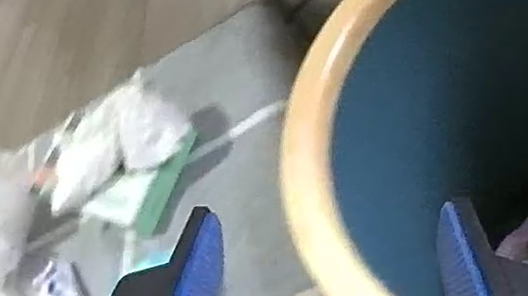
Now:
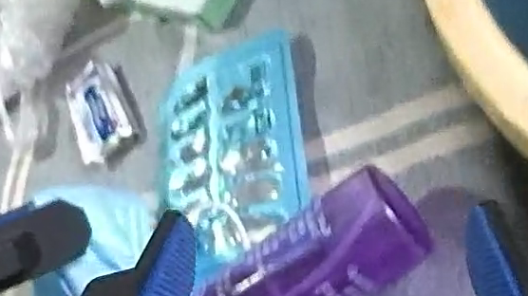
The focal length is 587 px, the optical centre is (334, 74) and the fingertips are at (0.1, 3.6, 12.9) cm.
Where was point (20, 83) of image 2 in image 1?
out of view
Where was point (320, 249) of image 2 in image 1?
out of view
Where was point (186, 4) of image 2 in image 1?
[123, 215]
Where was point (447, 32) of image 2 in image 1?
[304, 252]
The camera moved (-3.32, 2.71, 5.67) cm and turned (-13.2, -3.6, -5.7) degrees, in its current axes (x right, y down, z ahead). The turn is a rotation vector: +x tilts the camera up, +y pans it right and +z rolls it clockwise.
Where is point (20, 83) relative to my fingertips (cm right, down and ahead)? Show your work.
Match in image 1: out of view, so can't triangulate
Depth ~ 29.6 cm
Right of the camera ~ -17.7 cm
Down from the camera ~ 0.5 cm
Offset = (right, down, depth) - fingertips = (-17.7, 0.5, 29.6) - (0.1, 3.6, 12.9) = (-17.8, -3.1, 16.7) cm
Between the fingers? no
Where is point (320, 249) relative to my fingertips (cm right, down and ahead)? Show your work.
Match in image 1: out of view, so can't triangulate
Depth ~ 14.7 cm
Right of the camera = (x - centre x) * depth / focal length = (320 - 334) * 14.7 / 587 = -0.4 cm
Down from the camera = (y - centre y) * depth / focal length = (249 - 74) * 14.7 / 587 = 4.4 cm
Offset = (right, down, depth) - fingertips = (-0.4, 4.4, 14.7) - (0.1, 3.6, 12.9) = (-0.5, 0.8, 1.8) cm
Between the fingers? maybe
